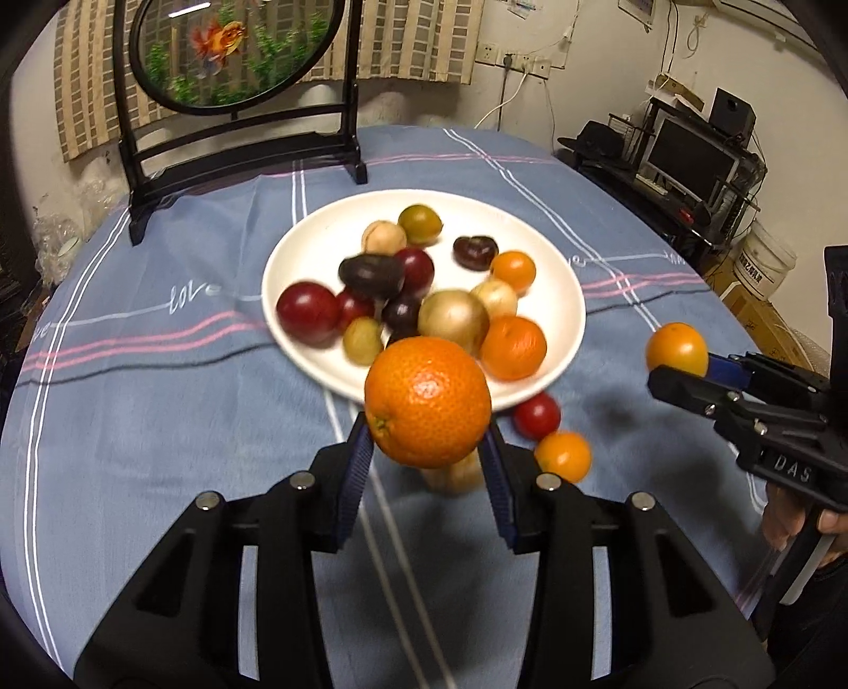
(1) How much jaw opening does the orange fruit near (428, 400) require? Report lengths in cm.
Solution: 4.0
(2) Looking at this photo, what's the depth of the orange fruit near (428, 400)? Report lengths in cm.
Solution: 9.3
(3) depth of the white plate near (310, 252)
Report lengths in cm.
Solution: 26.9
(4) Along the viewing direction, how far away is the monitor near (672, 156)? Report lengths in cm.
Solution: 97.4
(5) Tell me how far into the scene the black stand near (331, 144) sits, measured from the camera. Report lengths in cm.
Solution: 41.7
